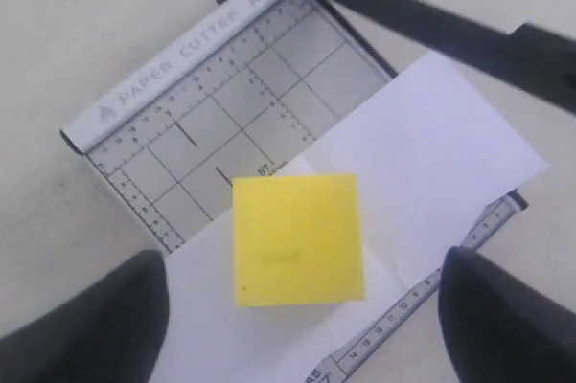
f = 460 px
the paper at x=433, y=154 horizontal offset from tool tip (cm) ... right by 8.8
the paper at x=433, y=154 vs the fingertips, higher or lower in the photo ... higher
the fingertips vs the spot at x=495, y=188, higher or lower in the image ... lower
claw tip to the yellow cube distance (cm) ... 10.0
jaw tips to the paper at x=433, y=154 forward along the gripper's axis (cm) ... 17.9
